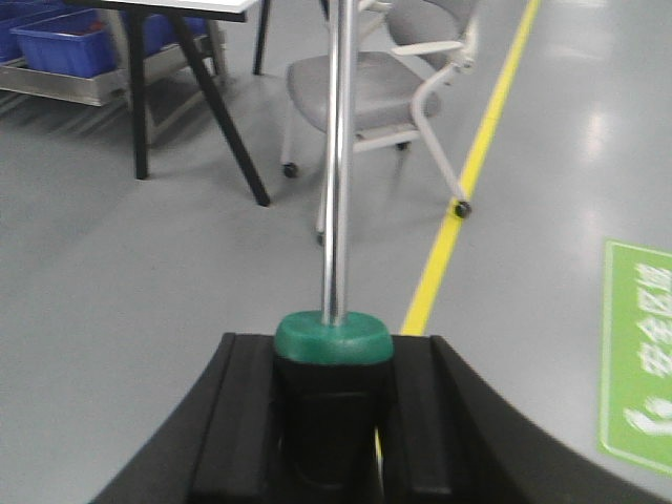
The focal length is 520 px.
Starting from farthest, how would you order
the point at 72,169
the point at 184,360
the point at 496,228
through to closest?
1. the point at 72,169
2. the point at 496,228
3. the point at 184,360

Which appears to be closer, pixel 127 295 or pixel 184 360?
pixel 184 360

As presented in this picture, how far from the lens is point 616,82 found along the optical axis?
2.655 m

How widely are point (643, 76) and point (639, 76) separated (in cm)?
1.6

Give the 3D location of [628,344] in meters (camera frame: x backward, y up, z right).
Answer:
(-1.434, -0.300, 0.796)

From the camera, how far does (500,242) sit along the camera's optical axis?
1.765m

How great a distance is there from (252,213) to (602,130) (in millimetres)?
1563

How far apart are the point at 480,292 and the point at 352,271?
0.397 metres

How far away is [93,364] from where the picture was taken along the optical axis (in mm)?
1437

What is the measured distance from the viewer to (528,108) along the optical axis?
247.2 centimetres

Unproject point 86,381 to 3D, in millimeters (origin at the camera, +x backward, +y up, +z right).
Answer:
(-1396, -390, -660)

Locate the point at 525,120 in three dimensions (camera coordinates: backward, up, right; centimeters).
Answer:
(-238.7, 52.2, 86.2)

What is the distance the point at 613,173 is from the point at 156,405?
5.978 feet

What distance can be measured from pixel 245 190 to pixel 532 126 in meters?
1.308

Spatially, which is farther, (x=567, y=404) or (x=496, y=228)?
(x=496, y=228)

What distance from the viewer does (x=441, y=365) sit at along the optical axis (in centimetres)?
10.3

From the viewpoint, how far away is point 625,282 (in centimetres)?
161.1

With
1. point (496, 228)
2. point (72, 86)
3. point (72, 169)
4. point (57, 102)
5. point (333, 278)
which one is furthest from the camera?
point (57, 102)

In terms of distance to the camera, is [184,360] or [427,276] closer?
[184,360]

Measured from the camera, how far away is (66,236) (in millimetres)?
1856

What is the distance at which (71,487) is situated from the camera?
1.181 m

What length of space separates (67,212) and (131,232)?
304mm

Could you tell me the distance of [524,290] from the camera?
1.593 metres
